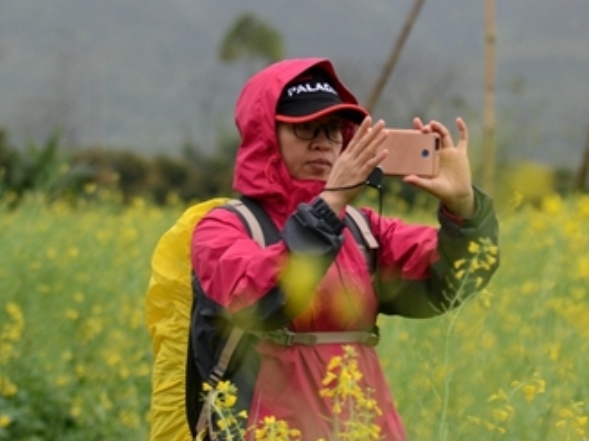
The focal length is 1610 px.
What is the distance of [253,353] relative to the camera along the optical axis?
121 inches

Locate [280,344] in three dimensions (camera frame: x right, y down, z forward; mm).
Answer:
(-27, 234, 3068)

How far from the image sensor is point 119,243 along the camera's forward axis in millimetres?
7952

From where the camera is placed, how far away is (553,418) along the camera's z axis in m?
3.77

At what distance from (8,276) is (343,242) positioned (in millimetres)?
4111

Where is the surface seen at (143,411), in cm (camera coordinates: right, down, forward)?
(-56, 70, 604)

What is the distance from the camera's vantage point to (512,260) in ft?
19.6

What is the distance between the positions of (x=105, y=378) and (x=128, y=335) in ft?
0.74

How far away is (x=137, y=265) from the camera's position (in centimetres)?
751

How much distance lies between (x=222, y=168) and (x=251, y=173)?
702 inches

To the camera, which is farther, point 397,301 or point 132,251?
point 132,251

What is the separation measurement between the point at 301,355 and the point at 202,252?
0.89ft

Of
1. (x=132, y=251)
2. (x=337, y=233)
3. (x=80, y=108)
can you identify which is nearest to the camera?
(x=337, y=233)

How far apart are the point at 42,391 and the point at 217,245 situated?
3.49m

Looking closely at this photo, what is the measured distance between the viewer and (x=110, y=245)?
7765 mm

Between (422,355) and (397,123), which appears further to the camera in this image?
(397,123)

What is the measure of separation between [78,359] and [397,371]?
8.22 ft

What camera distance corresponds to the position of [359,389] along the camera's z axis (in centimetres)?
274

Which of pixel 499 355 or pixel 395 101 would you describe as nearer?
pixel 499 355

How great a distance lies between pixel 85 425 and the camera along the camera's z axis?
626cm

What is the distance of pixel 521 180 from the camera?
467 centimetres

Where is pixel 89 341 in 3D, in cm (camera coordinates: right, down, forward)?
(-84, 49, 665)

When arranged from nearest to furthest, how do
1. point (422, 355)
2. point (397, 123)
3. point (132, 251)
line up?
point (422, 355), point (132, 251), point (397, 123)
